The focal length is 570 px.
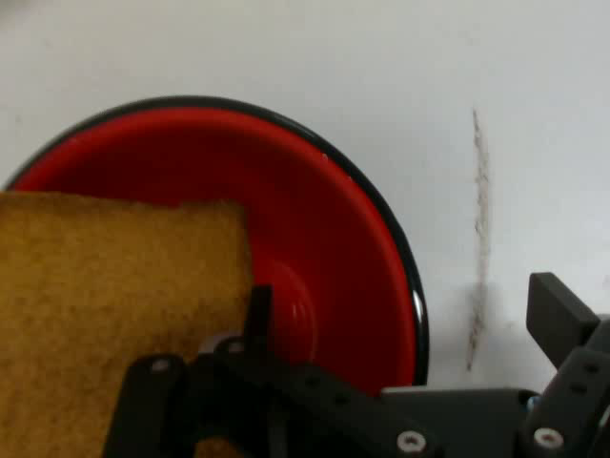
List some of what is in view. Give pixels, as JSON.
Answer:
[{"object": "bread", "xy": [106, 304]}, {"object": "red bowl", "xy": [335, 238]}]

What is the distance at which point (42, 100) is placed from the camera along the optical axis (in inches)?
10.06

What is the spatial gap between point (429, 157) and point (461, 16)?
0.200 ft

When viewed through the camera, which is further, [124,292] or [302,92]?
[302,92]

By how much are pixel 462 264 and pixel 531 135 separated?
0.059 meters

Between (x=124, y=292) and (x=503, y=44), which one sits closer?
(x=124, y=292)

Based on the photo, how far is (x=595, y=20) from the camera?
0.235 m

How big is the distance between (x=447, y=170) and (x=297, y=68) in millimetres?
76

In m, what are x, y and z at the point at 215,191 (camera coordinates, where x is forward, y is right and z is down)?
(0.210, -0.033, -0.013)

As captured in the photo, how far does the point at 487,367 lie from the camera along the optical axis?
0.225 m

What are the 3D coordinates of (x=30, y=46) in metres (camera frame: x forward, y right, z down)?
(0.259, -0.123, -0.081)

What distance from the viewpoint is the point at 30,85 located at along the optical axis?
257 mm

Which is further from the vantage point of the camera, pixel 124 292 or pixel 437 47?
pixel 437 47

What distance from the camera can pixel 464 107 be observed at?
0.236 metres

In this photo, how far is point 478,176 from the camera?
0.762 ft

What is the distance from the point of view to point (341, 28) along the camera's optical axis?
24.5 centimetres

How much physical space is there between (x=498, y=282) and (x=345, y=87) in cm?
10.1

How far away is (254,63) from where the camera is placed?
247 millimetres
